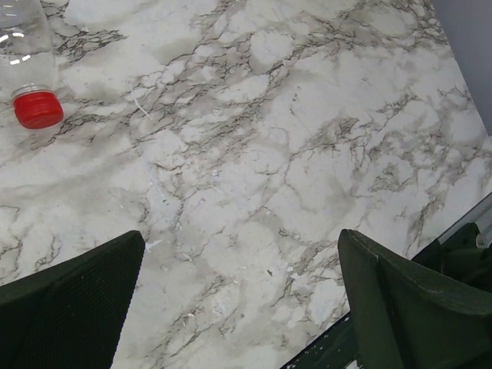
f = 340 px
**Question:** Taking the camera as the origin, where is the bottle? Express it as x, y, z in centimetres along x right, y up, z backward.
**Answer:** (-19.9, 12.9, -26.3)

